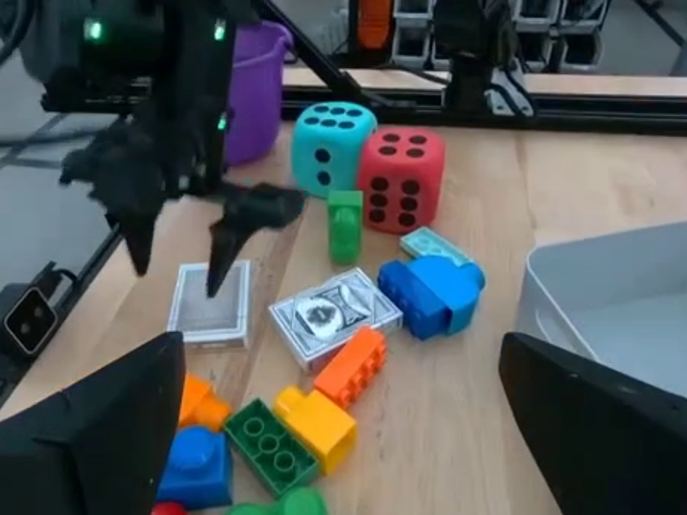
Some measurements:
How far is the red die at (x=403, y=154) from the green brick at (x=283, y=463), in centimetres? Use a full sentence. Measured point to point, the red die at (x=403, y=154) and the green brick at (x=283, y=463) are 29.0 centimetres apart.
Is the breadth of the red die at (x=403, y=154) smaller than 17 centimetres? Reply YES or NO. YES
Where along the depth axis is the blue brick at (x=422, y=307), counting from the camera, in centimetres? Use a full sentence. The camera is separated from the blue brick at (x=422, y=307) by 37.8 centimetres.
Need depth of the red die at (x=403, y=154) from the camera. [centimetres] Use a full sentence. The distance between the camera and the red die at (x=403, y=154) comes out to 44.8 centimetres.
